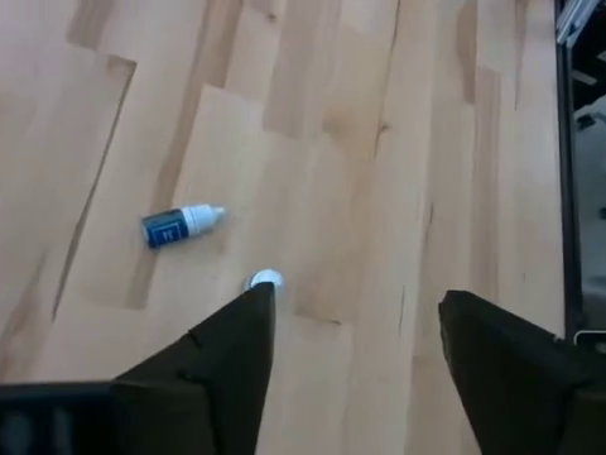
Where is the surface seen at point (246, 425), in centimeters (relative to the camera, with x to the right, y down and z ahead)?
(-1.1, 3.9, 8.0)

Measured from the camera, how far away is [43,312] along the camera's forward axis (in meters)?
0.226

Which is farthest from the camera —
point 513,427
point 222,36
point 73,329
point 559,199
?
point 559,199

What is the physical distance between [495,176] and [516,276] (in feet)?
0.282

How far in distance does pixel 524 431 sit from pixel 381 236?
23.0 centimetres

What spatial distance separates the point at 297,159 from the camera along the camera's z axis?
0.291 m

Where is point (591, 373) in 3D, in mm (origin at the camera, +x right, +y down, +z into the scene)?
(45, 23, 60)

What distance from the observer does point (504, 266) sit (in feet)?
1.052

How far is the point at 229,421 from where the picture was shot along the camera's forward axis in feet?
0.224

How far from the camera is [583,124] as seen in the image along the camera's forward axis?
1631mm

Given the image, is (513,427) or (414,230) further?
(414,230)

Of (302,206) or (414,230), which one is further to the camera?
(414,230)

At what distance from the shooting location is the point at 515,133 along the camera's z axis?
36.0 cm

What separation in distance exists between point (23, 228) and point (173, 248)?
0.262ft

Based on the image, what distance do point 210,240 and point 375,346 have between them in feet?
0.428

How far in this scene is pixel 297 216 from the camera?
28.1 cm

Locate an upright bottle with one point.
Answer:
(265,281)

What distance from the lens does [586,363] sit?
64 mm
